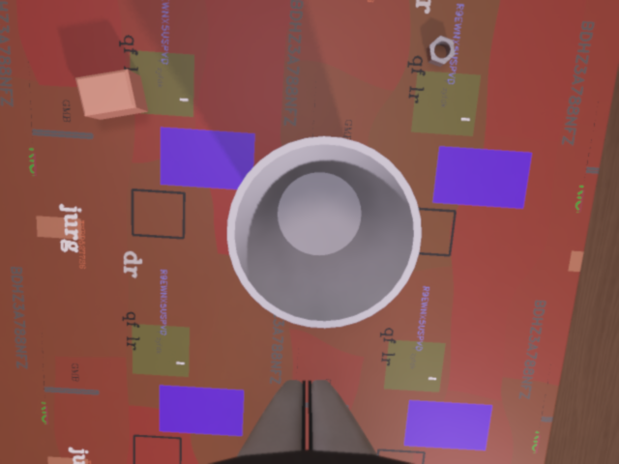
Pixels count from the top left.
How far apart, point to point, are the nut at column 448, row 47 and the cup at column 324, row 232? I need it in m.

0.12 m.

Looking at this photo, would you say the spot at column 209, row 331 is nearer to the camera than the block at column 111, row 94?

No.

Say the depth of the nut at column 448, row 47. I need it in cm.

22 cm.

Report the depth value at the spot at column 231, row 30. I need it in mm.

218 mm.

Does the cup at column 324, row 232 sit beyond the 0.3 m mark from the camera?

No.

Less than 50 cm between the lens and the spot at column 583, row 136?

Yes.

